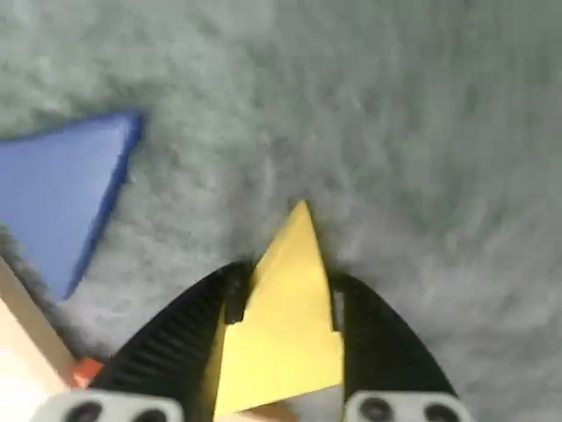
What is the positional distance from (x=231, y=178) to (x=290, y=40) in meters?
0.038

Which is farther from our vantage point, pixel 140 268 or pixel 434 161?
pixel 140 268

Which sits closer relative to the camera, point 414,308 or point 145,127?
point 145,127

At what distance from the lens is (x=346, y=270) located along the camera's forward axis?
0.118 meters

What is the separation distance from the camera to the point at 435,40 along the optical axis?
8.9 cm

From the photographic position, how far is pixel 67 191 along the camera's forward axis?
0.342 feet

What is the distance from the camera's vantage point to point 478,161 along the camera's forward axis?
0.333 feet

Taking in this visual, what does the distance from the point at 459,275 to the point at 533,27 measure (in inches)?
2.68

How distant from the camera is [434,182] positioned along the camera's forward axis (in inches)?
4.12

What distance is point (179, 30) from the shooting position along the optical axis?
0.088m

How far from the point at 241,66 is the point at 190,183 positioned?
0.034 meters

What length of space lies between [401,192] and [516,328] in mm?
65

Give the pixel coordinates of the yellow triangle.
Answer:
[285,330]

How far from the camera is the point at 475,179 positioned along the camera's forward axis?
0.104 metres

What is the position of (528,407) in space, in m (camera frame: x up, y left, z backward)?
(-0.076, -0.095, -0.150)

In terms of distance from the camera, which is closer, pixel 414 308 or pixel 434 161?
pixel 434 161

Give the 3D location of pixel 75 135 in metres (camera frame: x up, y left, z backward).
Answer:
(0.017, 0.049, -0.098)

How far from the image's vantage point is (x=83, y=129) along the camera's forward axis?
0.098 metres
